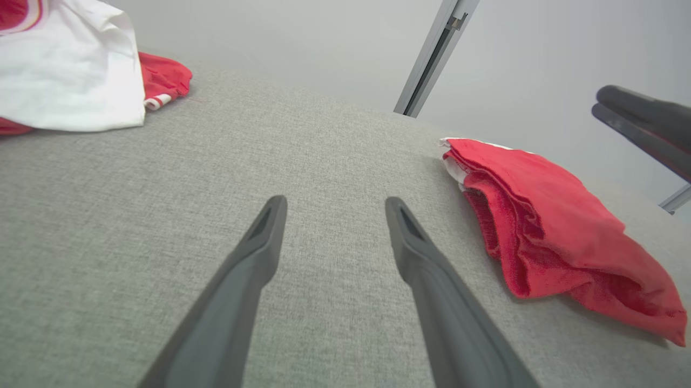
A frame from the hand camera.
[INFO] viewer distance to the garment near column 550, row 215: 189 millimeters
[INFO] pixel column 567, row 158 depth estimate: 765 millimeters
[INFO] measured depth of pixel column 205, row 274: 132 millimeters
[INFO] camera-to-pixel column 531, row 318 distance: 167 millimeters
